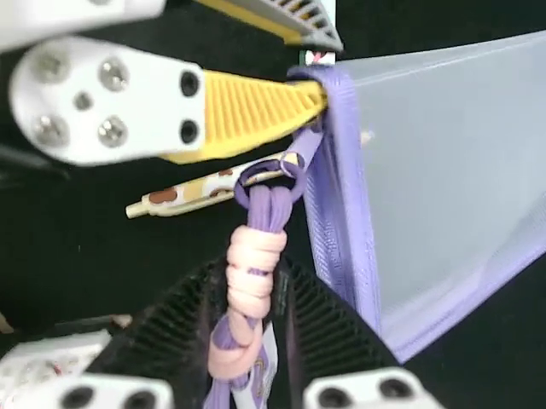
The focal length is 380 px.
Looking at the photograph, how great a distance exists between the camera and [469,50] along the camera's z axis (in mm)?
224

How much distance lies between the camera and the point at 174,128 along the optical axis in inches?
3.27

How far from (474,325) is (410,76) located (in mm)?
172

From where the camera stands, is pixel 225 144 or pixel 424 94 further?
pixel 424 94

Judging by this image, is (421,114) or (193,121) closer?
(193,121)

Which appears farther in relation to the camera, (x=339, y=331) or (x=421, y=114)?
(x=421, y=114)

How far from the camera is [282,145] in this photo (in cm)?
21.7

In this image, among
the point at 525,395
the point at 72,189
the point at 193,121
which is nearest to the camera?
the point at 193,121

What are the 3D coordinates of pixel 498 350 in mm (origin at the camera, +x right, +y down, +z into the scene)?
(153, 102, 271)

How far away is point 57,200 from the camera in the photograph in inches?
8.00

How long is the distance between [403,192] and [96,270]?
184 mm

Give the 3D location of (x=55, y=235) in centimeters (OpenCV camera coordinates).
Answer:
(-12.0, 1.6, 20.6)

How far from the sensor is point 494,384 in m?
0.276

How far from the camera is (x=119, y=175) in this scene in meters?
0.206

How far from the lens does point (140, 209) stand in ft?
0.679

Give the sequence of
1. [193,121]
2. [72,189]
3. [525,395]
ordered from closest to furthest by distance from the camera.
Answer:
[193,121] → [72,189] → [525,395]

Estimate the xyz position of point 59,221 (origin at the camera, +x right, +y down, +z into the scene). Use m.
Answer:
(-0.117, 0.009, 0.205)

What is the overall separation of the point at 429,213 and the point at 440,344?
9.2 centimetres

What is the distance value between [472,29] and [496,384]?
241 mm

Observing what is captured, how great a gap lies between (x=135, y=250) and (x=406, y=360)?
0.617ft

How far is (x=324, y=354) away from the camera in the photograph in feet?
0.277

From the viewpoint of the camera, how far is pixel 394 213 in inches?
9.32

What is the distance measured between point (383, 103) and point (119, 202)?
6.18 inches
